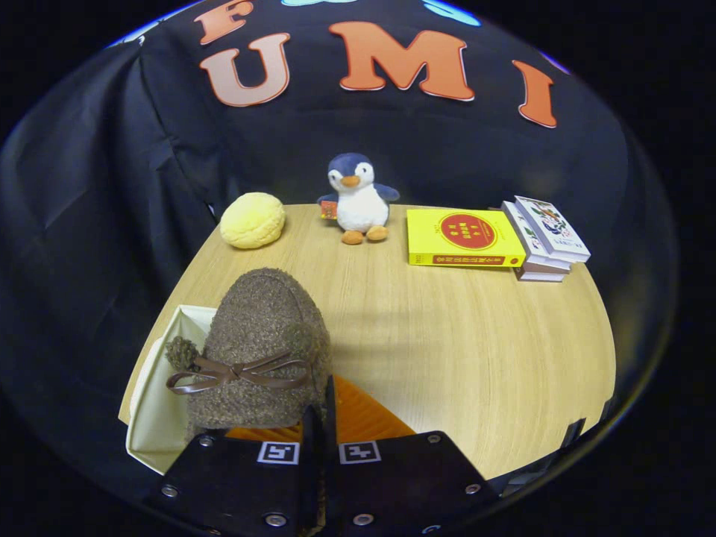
distance from camera to the yellow book at (x=464, y=237) = 50.2 cm.
viewer distance to the plush penguin at (x=357, y=198) = 52.1 cm.
point-to-point distance the yellow book at (x=464, y=237)–the plush penguin at (x=357, y=198) = 25.4 cm.
